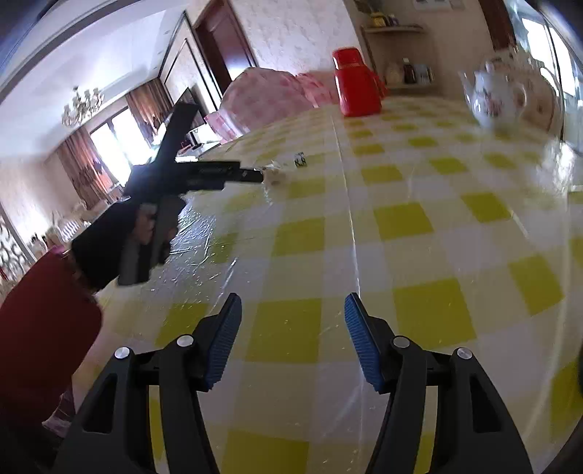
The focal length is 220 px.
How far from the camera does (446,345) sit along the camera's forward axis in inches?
4.36

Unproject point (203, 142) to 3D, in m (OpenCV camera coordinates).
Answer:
(-1.654, -1.862, 3.686)

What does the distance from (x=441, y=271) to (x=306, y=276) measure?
0.12m

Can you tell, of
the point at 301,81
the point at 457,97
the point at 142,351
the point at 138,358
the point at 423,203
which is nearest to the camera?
the point at 138,358

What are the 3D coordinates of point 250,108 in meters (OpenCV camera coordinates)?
(-0.246, -0.794, 1.150)

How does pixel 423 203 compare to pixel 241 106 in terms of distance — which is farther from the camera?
pixel 241 106

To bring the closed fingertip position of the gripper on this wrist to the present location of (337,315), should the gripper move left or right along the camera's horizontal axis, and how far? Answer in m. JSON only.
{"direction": "right", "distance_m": 0.033}

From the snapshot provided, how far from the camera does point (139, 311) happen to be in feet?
0.76

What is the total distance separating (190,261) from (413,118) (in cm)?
61.0

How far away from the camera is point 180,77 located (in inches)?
105.56

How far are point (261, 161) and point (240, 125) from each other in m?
0.87

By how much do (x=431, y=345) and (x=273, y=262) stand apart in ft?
0.53

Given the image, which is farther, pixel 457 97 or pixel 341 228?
pixel 457 97

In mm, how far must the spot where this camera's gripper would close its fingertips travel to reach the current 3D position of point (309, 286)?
62

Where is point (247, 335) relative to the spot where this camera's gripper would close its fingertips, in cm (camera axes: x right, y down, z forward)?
(-3.7, 3.9, 4.0)

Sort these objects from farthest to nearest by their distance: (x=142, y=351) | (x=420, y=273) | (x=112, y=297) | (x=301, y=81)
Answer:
(x=301, y=81) > (x=112, y=297) > (x=142, y=351) > (x=420, y=273)

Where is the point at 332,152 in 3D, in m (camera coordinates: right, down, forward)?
(0.079, -0.175, 0.409)

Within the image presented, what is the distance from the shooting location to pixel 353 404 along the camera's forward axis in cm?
10.6

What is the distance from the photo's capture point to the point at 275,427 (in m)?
0.11

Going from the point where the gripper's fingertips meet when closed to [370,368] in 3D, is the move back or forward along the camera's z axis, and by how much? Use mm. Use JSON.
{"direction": "back", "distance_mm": 57}

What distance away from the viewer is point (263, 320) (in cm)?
17.7

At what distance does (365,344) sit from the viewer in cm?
8.2

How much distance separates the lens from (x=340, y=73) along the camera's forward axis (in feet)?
1.74

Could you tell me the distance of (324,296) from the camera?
176 millimetres

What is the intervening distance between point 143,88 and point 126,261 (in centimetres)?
584.0

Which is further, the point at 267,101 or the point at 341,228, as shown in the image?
the point at 267,101

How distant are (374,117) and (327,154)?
0.30 m
